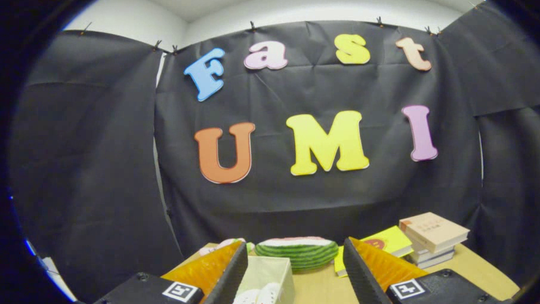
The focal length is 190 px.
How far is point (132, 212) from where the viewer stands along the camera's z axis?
72.3 centimetres

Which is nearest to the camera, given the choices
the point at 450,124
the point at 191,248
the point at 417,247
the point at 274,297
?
the point at 274,297

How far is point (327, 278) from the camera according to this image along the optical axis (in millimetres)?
495

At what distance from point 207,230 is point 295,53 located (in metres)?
1.21

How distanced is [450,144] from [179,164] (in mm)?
1494

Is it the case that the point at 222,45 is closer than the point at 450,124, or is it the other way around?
the point at 450,124

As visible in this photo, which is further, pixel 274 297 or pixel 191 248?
pixel 191 248

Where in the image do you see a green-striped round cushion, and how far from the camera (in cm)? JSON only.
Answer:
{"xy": [298, 251], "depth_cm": 53.5}

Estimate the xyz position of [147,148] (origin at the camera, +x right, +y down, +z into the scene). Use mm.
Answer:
(-699, -38, 923)

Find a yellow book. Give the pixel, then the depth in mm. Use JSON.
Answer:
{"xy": [388, 242], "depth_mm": 496}

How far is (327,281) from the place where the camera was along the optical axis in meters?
0.48

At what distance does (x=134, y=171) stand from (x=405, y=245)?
1.22 meters

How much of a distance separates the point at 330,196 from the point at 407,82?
808mm

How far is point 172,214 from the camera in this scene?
97.9 cm

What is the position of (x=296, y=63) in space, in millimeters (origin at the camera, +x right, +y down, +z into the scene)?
(128, -548, 917)

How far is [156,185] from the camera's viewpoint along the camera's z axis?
935 mm

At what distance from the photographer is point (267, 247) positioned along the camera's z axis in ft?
1.90

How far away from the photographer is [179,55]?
1122 mm

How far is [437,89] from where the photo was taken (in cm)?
70.1

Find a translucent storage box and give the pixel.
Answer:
(265, 301)
